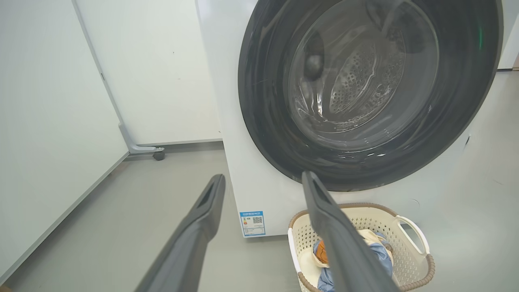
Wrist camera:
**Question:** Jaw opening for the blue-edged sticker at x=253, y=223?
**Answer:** 6.4cm, roughly.

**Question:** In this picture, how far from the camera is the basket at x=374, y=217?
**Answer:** Looks like 54.3cm.

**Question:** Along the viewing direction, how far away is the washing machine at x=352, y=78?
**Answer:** It's roughly 43.4cm from the lens.

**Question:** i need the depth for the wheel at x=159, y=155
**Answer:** Roughly 113.6cm from the viewpoint.

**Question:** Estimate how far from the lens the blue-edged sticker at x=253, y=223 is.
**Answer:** The blue-edged sticker at x=253, y=223 sits about 58.4cm away.

